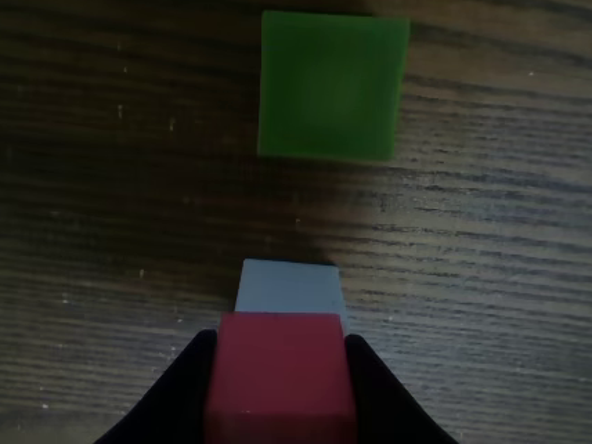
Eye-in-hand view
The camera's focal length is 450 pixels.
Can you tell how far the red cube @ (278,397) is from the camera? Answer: About 7.6 centimeters.
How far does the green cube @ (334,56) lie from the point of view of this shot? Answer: About 8.1 centimeters.
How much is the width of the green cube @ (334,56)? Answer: About 2.6 centimeters.
